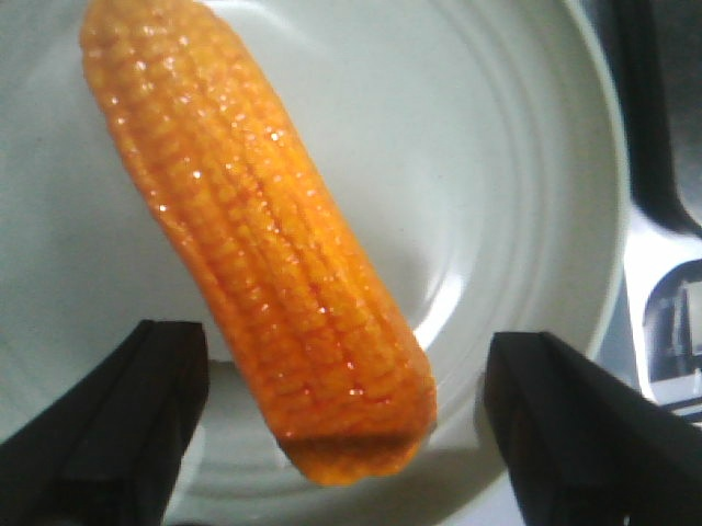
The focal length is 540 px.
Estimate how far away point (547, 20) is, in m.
0.146
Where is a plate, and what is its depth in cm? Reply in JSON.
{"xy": [459, 125], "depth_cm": 15.9}
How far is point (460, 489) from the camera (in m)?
0.145
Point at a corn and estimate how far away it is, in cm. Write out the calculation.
Position in the image: (330, 358)
Edge pixels: (188, 268), (327, 189)
Span in pixels = √((327 − 188)² + (268 − 189)²) = 160 px
Physical span ≈ 3.6 cm
Distance = focal length × physical span / span in pixels = 540 × 3.6 / 160 = 12.2 cm
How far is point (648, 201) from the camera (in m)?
0.147
